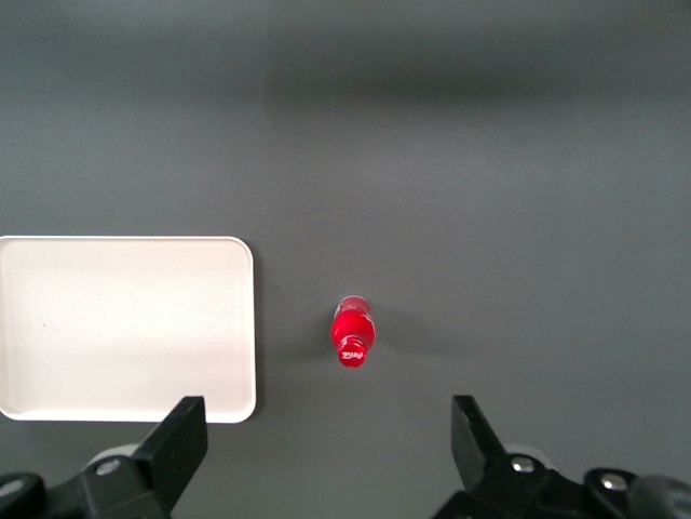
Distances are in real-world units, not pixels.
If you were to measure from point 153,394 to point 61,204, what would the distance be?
0.30 m

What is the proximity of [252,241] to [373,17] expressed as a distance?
0.35 m

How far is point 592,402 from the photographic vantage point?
0.60 metres

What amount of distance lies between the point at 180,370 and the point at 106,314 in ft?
0.44

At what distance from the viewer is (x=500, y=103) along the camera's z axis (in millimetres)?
570

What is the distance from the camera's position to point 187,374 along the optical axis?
1.964 ft

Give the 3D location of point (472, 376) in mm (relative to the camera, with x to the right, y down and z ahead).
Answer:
(175, 168, 598)

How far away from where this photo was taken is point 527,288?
1.931 feet

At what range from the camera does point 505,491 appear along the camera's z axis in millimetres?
86

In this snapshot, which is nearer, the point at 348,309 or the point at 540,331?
the point at 348,309

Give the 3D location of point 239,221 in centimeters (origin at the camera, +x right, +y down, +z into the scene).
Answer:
(-15.6, -5.4, 58.3)

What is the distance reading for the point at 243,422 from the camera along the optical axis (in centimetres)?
60.3

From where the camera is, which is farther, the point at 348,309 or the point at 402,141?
the point at 402,141

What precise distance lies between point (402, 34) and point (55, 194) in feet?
1.74

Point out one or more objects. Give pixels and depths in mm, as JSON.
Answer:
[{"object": "tray", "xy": [124, 323], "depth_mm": 594}, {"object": "coke bottle", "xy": [354, 330], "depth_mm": 443}]

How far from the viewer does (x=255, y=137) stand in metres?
0.57

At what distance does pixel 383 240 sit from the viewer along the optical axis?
1.918 ft
